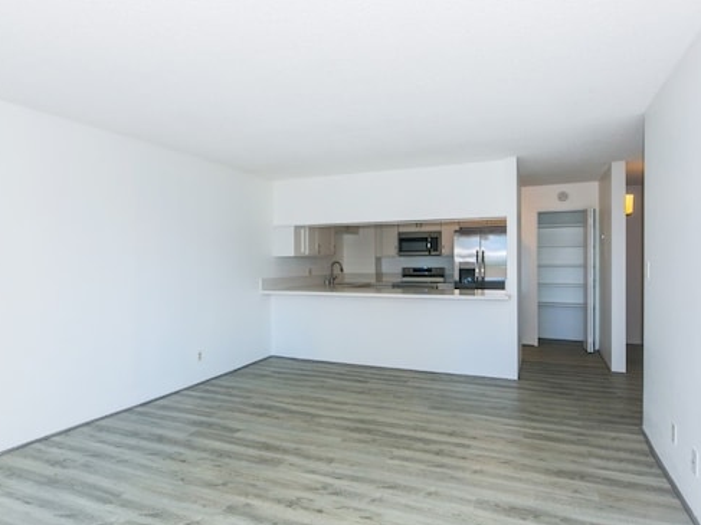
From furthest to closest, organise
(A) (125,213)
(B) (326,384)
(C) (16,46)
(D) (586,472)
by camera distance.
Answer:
(B) (326,384), (A) (125,213), (D) (586,472), (C) (16,46)

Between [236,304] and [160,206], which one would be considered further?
[236,304]

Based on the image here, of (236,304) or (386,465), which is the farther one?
(236,304)

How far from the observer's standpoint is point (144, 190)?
12.9 ft

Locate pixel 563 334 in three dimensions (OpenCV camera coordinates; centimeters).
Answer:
(341, 115, 678)

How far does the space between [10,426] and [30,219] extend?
4.71 feet

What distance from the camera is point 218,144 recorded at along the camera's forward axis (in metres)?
3.97

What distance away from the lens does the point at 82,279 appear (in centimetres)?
343

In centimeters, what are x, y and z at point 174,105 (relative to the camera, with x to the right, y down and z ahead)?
(-121, -108, 298)

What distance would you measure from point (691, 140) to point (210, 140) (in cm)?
344

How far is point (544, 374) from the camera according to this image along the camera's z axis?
4.77 metres

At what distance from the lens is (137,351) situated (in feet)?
12.8

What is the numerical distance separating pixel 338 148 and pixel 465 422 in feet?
8.75

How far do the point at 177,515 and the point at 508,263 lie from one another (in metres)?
3.66

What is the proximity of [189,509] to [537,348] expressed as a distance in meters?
5.23

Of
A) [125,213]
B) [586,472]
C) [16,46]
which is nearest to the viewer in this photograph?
[16,46]

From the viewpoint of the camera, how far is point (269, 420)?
11.7ft

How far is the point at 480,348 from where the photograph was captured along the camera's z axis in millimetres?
4754

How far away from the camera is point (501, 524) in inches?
82.6

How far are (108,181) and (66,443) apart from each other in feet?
6.67

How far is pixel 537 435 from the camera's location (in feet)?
10.4

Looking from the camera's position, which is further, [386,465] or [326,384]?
[326,384]

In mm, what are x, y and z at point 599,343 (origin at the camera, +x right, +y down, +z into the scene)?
(3426, 1106, 5825)
